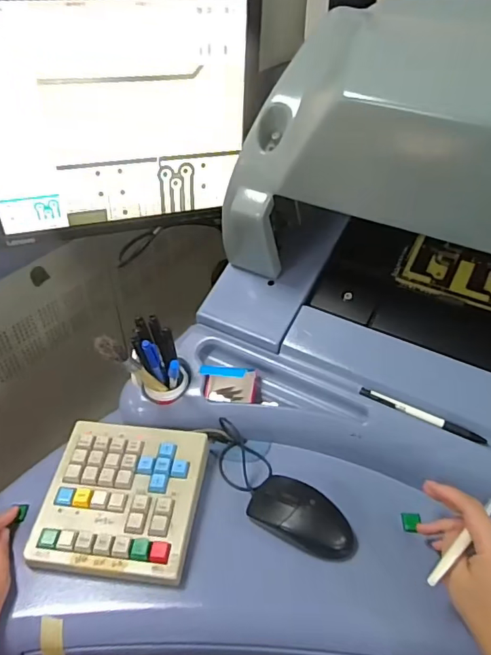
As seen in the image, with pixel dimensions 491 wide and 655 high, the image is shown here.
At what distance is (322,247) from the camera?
2.203 ft

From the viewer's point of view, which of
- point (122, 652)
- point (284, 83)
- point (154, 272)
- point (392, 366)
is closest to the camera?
point (122, 652)

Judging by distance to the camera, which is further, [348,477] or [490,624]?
[348,477]

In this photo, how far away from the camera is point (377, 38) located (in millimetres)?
956

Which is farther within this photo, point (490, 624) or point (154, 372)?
point (154, 372)

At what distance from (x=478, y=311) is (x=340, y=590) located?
34.4 cm

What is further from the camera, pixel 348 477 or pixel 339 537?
pixel 348 477

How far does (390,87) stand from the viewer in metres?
0.995

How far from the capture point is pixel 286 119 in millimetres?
545

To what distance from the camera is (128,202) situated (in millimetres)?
707

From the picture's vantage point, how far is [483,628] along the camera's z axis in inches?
16.45

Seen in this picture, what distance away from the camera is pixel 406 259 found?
63.2 cm

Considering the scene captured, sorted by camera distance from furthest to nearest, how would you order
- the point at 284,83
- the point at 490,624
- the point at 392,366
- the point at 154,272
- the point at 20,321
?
the point at 154,272 → the point at 20,321 → the point at 392,366 → the point at 284,83 → the point at 490,624

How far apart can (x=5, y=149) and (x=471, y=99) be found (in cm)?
79.7

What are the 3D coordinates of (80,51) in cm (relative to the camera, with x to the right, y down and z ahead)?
(-18.9, -31.7, 57.2)

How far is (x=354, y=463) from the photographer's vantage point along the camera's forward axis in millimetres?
563

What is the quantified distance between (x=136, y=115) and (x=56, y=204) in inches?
6.35

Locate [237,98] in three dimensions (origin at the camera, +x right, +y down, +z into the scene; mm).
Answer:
(-11, -301, 656)

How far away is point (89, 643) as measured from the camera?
1.577 ft

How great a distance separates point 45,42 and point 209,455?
0.504 m

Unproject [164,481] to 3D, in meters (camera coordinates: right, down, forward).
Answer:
(-0.086, 0.164, 0.532)

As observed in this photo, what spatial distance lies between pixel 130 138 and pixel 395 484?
1.750ft

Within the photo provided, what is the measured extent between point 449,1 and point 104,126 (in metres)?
0.655
